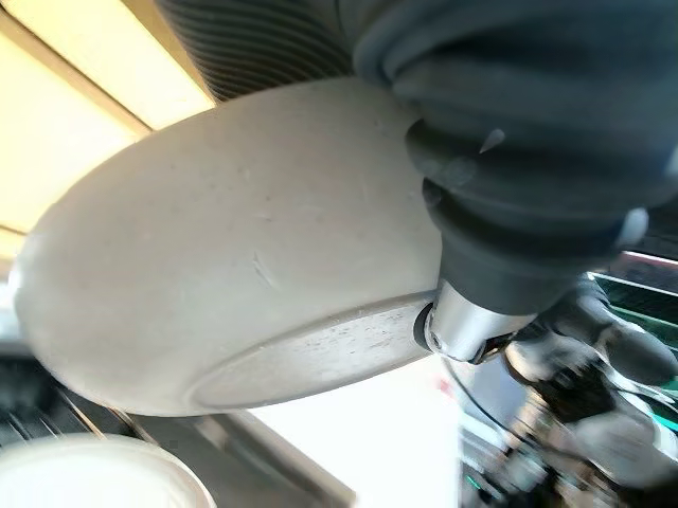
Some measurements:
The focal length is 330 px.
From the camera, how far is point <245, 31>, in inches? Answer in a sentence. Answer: Point <245, 31> lies at roughly 3.3 inches from the camera.
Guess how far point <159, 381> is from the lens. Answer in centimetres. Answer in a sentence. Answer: The estimated depth of point <159, 381> from the camera is 10.9 centimetres.
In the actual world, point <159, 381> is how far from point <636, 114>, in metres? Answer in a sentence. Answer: The distance from point <159, 381> to point <636, 114> is 0.136 metres.
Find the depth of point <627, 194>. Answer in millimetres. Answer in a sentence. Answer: Point <627, 194> sits 63 millimetres from the camera.
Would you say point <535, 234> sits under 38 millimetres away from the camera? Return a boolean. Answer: false
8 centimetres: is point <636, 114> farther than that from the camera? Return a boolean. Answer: false
